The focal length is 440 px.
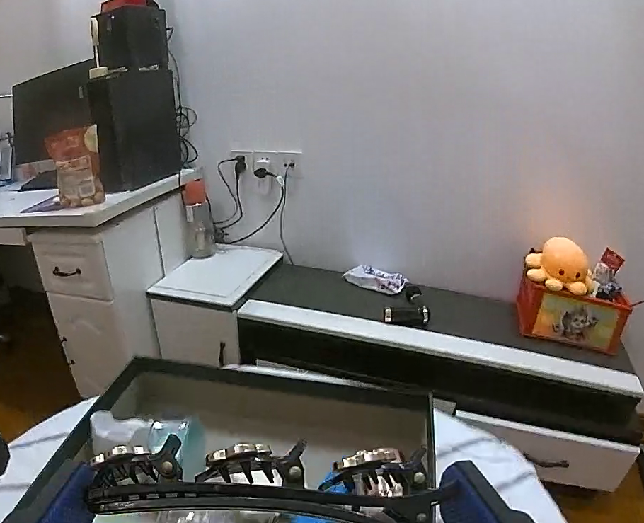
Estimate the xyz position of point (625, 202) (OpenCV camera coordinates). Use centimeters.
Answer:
(94.0, -23.0, 110.7)

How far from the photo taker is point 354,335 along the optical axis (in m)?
1.10

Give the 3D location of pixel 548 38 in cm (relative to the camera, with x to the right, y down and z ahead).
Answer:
(66.0, -67.0, 102.1)

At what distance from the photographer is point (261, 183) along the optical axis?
56.61 inches

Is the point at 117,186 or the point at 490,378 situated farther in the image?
the point at 117,186

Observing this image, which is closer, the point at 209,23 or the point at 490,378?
the point at 490,378

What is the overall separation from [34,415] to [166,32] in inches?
55.62

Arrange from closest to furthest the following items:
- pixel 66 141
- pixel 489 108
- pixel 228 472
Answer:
pixel 228 472, pixel 66 141, pixel 489 108

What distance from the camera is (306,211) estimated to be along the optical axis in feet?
4.71

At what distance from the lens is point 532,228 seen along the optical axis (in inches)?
48.70

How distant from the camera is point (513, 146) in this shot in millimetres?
1173

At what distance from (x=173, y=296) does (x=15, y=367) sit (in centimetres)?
96.4

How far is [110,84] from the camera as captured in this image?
3.490 ft

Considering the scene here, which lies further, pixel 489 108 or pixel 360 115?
pixel 360 115

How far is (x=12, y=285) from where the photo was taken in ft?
6.75

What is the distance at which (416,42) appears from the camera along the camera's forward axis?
45.02 inches

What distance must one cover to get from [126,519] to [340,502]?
230mm

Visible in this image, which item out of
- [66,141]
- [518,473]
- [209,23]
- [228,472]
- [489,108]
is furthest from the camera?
[209,23]

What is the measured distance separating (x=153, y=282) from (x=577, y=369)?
1.25 m

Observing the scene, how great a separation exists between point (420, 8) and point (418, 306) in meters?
0.87

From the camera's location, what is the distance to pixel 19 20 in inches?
56.27

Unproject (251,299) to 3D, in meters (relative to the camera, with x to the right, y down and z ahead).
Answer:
(-0.205, 0.109, 1.263)

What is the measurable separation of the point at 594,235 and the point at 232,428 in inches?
49.77
